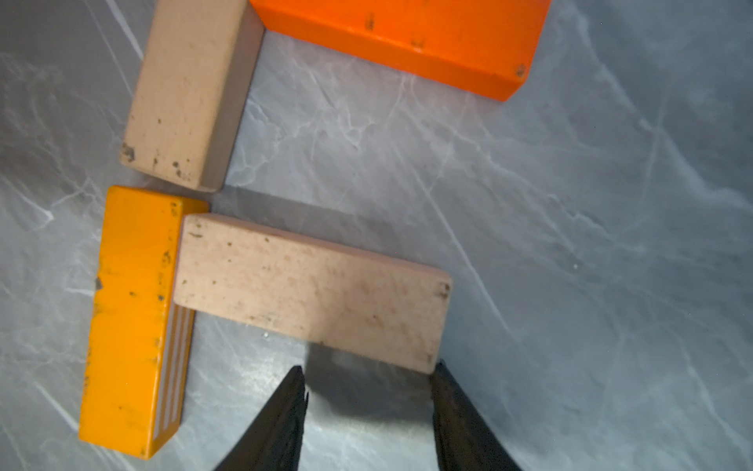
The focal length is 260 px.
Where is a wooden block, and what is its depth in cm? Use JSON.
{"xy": [351, 300], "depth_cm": 8.4}
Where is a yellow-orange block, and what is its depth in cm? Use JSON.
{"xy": [139, 336], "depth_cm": 9.1}
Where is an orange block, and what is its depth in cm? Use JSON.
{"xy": [466, 44], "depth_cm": 7.9}
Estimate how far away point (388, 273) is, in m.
0.082
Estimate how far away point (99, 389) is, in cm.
9.3
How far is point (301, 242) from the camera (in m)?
0.085
